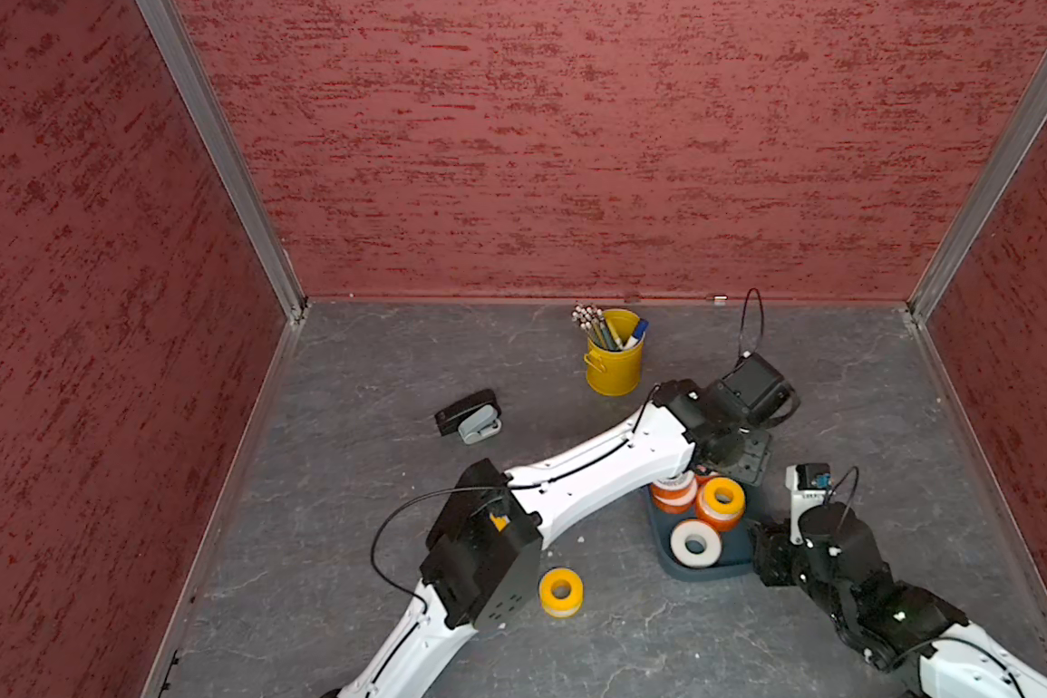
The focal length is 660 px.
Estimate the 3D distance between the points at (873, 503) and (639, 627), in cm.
40.4
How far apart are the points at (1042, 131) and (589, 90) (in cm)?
66.5
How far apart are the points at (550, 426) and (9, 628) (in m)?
0.680
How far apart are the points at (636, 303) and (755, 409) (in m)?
0.586
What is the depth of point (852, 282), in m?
1.238
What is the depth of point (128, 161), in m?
0.817
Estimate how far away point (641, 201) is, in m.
1.097
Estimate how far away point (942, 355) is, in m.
1.221
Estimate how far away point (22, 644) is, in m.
0.665
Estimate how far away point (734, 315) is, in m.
1.231
